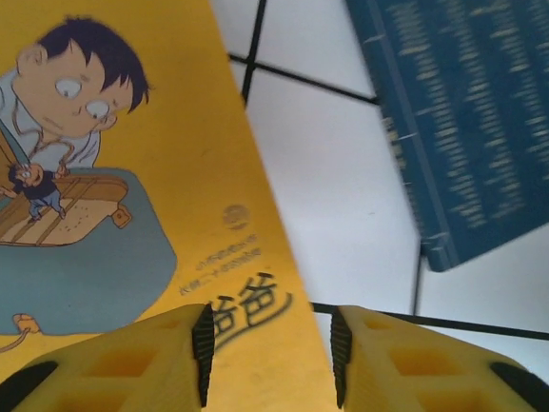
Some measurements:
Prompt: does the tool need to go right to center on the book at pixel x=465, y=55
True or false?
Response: True.

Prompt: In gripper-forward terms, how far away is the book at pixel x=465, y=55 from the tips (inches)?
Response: About 5.3 in.

